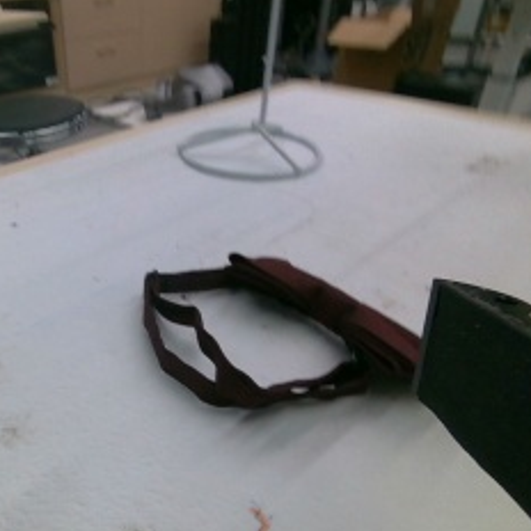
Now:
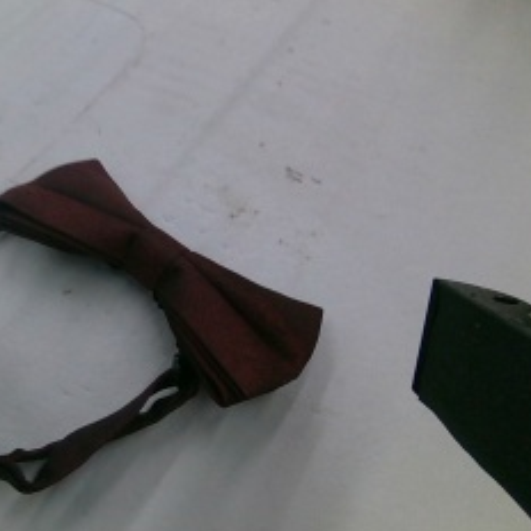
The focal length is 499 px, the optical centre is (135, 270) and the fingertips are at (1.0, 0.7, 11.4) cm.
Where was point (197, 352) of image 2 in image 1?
[370, 353]
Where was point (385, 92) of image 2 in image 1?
[501, 256]
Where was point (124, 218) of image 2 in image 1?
[313, 278]
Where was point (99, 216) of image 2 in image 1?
[297, 274]
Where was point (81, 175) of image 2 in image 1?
[280, 261]
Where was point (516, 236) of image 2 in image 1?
out of view
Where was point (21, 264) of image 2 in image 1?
[231, 309]
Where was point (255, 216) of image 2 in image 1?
[403, 308]
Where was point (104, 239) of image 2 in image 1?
[301, 285]
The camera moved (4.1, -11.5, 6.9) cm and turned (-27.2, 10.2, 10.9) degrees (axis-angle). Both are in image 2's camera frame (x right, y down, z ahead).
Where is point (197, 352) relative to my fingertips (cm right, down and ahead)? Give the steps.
In image 1: (370, 353)
Lens distortion: small
Corrected for the turn = (370, 353) rotated by (27.2, -10.2, -10.9) degrees = (266, 75)
Parallax in y = 75 - 352 = -277 px
Pixels from centre = 75 - 270 = -195 px
Depth = (focal length * move down - pixels from centre * move ahead) / parallax = (499 * (-11.5) - (-195) * 6.9) / (-277) = (-5738.5 - (-1345.5)) / (-277) = -4393 / (-277) = 15.9 cm
Right of the camera = (x - centre x) * depth / focal length = (197 - 135) * 15.9 / 499 = 2.0 cm
Down from the camera = (y - centre y) * depth / focal length = (352 - 270) * 15.9 / 499 = 2.6 cm
Offset = (right, down, depth) - fingertips = (2.0, 2.6, 15.9) - (1.0, 0.7, 11.4) = (1.0, 1.9, 4.5) cm
Would the fingertips close on that exact spot? no
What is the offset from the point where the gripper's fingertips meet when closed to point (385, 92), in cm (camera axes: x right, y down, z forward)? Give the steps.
In image 1: (501, 256)
Lens distortion: small
Corrected for the turn = (501, 256) rotated by (27.2, -10.2, -10.9) degrees = (392, -56)
Parallax in y = -56 - 92 = -148 px
Pixels from centre = -56 - 270 = -326 px
Depth = (focal length * move down - pixels from centre * move ahead) / parallax = (499 * (-11.5) - (-326) * 6.9) / (-148) = (-5738.5 - (-2249.4)) / (-148) = -3489.1 / (-148) = 23.6 cm
Right of the camera ~ 12.0 cm
Down from the camera ~ -8.5 cm
Offset = (right, down, depth) - fingertips = (12.0, -8.5, 23.6) - (1.0, 0.7, 11.4) = (11.0, -9.2, 12.2) cm
Would the fingertips close on that exact spot? no
